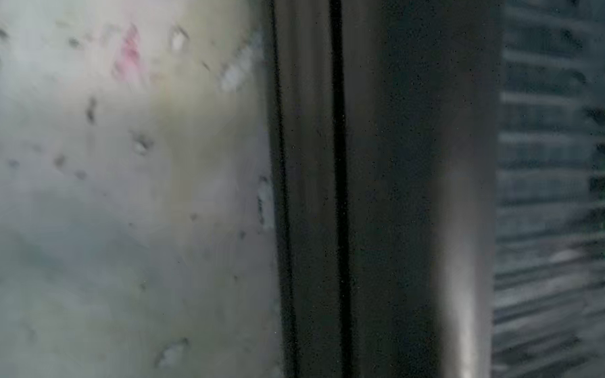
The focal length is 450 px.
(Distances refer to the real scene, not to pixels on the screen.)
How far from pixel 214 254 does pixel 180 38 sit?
43 mm

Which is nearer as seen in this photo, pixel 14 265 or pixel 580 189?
pixel 580 189

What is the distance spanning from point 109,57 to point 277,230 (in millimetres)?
47

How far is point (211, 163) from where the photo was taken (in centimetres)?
10.8

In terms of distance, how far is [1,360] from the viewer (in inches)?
3.77

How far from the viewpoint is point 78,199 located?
0.100 m

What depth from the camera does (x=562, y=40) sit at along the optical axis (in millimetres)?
72

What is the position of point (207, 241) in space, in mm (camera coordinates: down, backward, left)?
(12, -108, 21)

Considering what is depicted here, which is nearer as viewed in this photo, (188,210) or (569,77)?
(569,77)

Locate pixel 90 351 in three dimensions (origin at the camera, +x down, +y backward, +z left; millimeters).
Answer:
(33, -101, 43)

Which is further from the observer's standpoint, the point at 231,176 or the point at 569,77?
the point at 231,176

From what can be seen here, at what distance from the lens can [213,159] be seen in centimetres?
10.8

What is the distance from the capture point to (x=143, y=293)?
10.4cm

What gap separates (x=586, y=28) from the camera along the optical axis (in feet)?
0.240

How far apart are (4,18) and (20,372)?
0.062 meters

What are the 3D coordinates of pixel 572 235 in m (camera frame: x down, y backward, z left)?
(0.008, -0.077, -0.050)

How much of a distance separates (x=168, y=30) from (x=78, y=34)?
1.6cm

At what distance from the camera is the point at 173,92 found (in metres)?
0.104

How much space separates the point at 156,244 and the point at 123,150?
1.9 cm

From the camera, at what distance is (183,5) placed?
0.104m

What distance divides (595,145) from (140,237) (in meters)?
0.092
